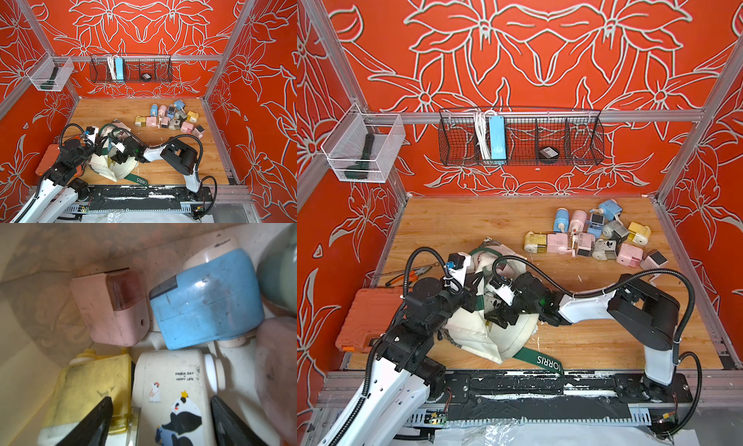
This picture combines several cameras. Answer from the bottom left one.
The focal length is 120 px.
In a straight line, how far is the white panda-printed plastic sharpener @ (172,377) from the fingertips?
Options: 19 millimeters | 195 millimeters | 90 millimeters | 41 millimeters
19 millimeters
